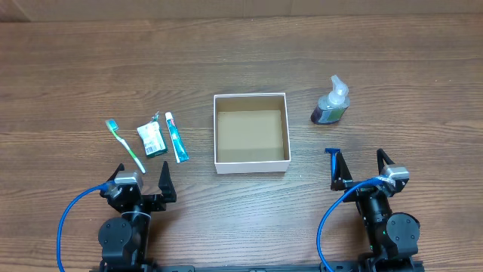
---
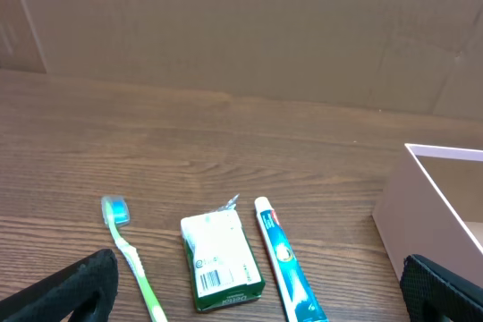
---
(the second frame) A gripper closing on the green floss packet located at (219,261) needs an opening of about 0.05 metres.
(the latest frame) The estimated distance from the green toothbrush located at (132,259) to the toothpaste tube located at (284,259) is 0.14 metres.
